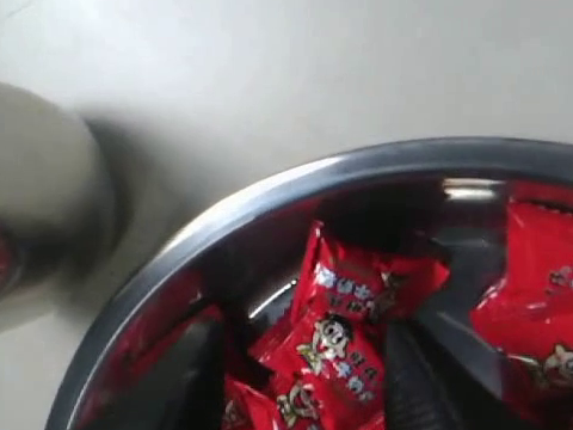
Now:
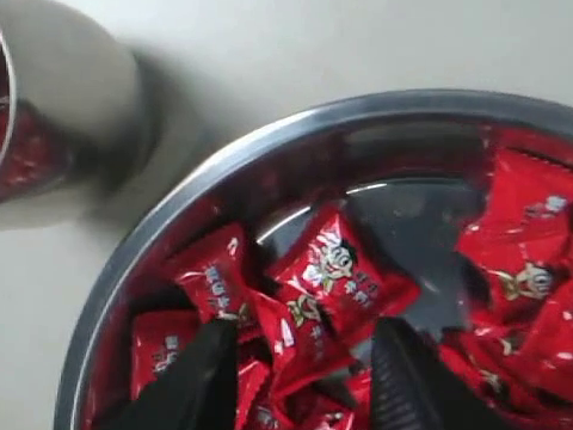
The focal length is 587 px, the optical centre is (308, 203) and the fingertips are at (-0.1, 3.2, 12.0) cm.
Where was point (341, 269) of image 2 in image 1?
[333, 348]
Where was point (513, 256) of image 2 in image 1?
[539, 336]
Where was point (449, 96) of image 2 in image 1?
[450, 146]
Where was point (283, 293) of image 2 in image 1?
[272, 385]
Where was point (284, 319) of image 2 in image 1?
[274, 419]
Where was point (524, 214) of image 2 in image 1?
[549, 281]
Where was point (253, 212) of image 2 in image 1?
[236, 290]
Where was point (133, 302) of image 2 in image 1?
[106, 402]
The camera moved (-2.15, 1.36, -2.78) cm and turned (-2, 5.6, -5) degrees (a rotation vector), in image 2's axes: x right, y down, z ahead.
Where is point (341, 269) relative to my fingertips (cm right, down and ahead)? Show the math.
In image 1: (333, 348)
Lens distortion: small
Corrected for the turn = (333, 348) rotated by (2, -5.6, 5) degrees = (264, 326)
Parallax in x = 264 − 341 = -77 px
Pixels from centre = 264 − 308 = -44 px
Depth = (focal length × move right − pixels from centre × move ahead) / parallax = (587 × (-2.15) − (-44) × (-2.78)) / (-77) = (-1262.05 − 122.32) / (-77) = -1384.37 / (-77) = 18.0 cm
Right of the camera = (x − centre x) × depth / focal length = (341 − 308) × 18.0 / 587 = 1.0 cm
Down from the camera = (y − centre y) × depth / focal length = (269 − 203) × 18.0 / 587 = 2.0 cm
Offset = (right, down, depth) − fingertips = (1.0, 2.0, 18.0) − (-0.1, 3.2, 12.0) = (1.1, -1.2, 6.0) cm
If I closed now, would that point be between the fingertips? no
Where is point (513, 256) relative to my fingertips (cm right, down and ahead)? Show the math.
In image 1: (539, 336)
Lens distortion: small
Corrected for the turn = (539, 336) rotated by (2, -5.6, 5) degrees = (463, 327)
Parallax in y = 327 − 256 = 71 px
Pixels from centre = 327 − 203 = 124 px
Depth = (focal length × move down − pixels from centre × move ahead) / parallax = (587 × 1.36 − 124 × (-2.78)) / 71 = (798.32 − (-344.72)) / 71 = 1143.04 / 71 = 16.1 cm
Right of the camera = (x − centre x) × depth / focal length = (513 − 308) × 16.1 / 587 = 5.6 cm
Down from the camera = (y − centre y) × depth / focal length = (256 − 203) × 16.1 / 587 = 1.5 cm
Offset = (right, down, depth) − fingertips = (5.6, 1.5, 16.1) − (-0.1, 3.2, 12.0) = (5.7, -1.7, 4.1) cm
If I closed now, would that point be between the fingertips? no
